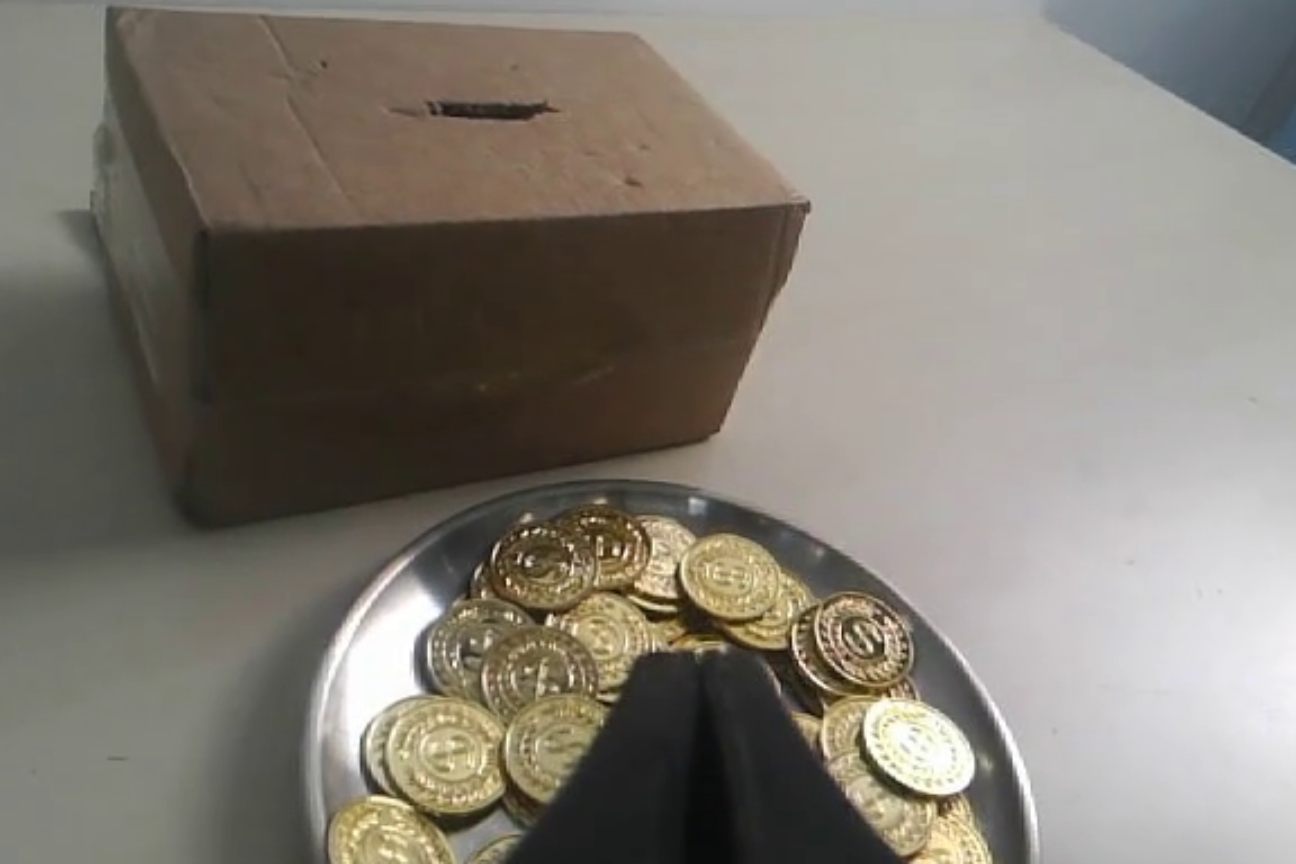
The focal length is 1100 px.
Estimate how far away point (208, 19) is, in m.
0.357
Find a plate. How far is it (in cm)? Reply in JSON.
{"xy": [370, 667], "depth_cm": 29.8}
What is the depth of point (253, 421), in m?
0.310
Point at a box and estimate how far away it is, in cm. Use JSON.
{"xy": [419, 255], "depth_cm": 30.3}
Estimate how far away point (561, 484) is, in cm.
36.3
